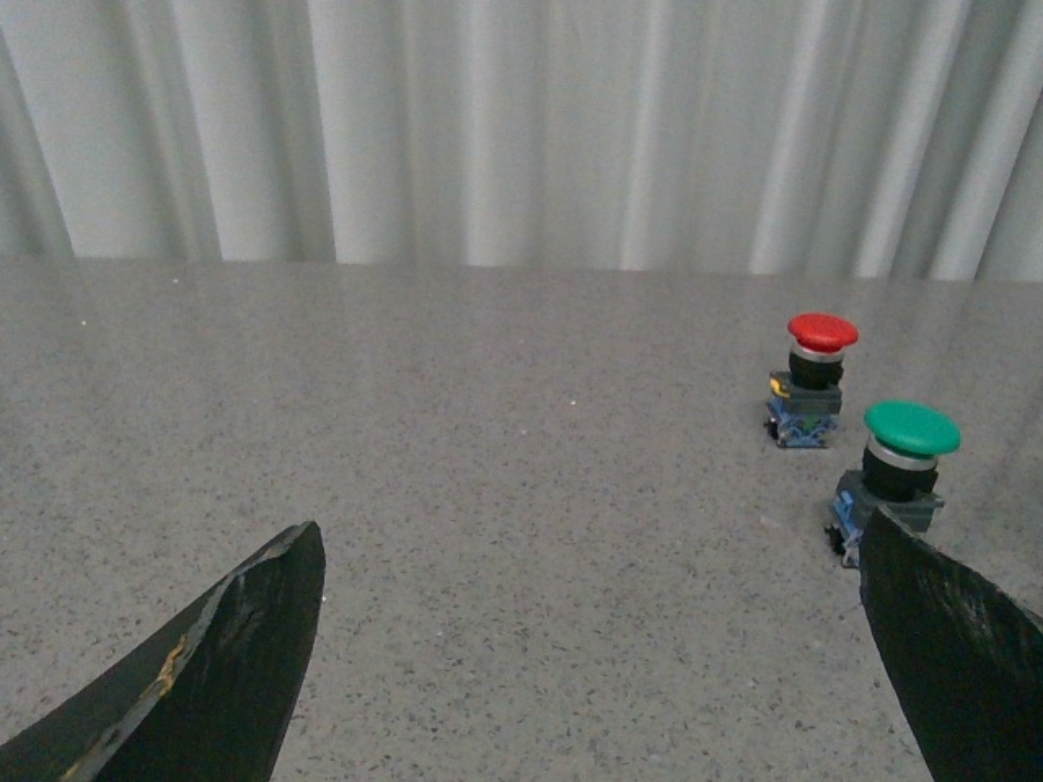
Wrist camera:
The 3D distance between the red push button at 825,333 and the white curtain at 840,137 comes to 0.387 meters.
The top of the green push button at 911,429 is 0.077 meters above the table.
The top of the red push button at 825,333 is 0.078 meters above the table.
